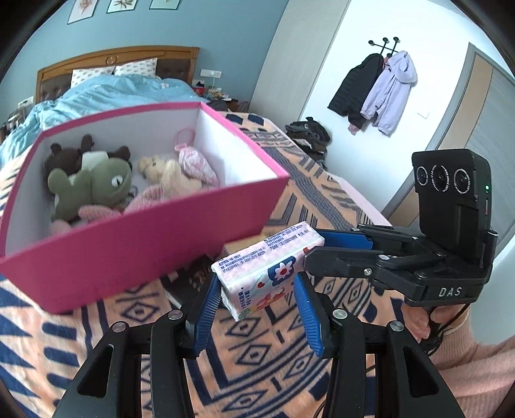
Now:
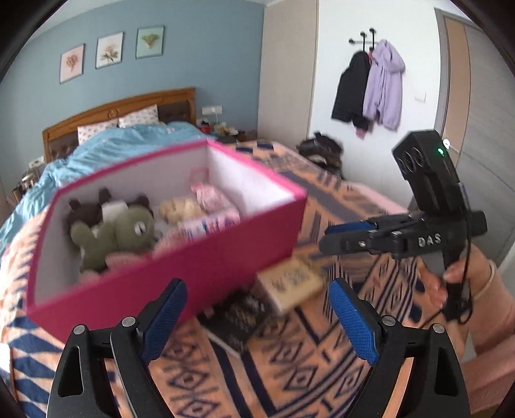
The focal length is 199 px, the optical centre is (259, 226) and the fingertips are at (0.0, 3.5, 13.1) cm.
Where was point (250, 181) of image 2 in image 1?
[234, 151]
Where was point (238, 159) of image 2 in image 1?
[228, 128]
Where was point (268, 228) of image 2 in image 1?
[244, 200]
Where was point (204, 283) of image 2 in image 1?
[171, 245]
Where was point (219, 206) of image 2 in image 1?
[199, 170]
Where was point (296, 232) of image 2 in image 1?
[270, 210]
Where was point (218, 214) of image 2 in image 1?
[196, 178]
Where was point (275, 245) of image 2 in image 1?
[247, 220]
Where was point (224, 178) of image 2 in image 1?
[209, 144]
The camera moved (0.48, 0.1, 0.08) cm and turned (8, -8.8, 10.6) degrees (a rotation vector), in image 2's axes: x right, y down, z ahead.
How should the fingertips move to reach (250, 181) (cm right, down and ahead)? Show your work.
In image 1: (234, 151)
Lens distortion: small
Corrected for the turn = (234, 151) rotated by (-8, 8.8, -10.6) degrees = (255, 185)
Shift in x = 255 - 250 = 5 px, too small to triangulate
Depth by eye ≈ 27.3 cm
Right of the camera ≈ -1.3 cm
Down from the camera ≈ -6.4 cm
Offset = (right, down, depth) - fingertips = (-1.3, -6.4, 27.3) - (0.0, 3.5, 13.1) = (-1.3, -9.9, 14.2) cm
Is that point where the fingertips would close? no
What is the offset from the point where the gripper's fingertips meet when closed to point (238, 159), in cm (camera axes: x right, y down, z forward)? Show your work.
In image 1: (228, 128)
Lens distortion: small
Corrected for the turn = (228, 128) rotated by (-8, 8.8, -10.6) degrees = (246, 166)
Shift in x = 246 - 238 = 8 px, too small to triangulate
Depth by eye ≈ 27.8 cm
Right of the camera ≈ -3.0 cm
Down from the camera ≈ -9.9 cm
Offset = (right, down, depth) - fingertips = (-3.0, -9.9, 27.8) - (0.0, 3.5, 13.1) = (-3.0, -13.4, 14.7) cm
Is that point where the fingertips would close? no
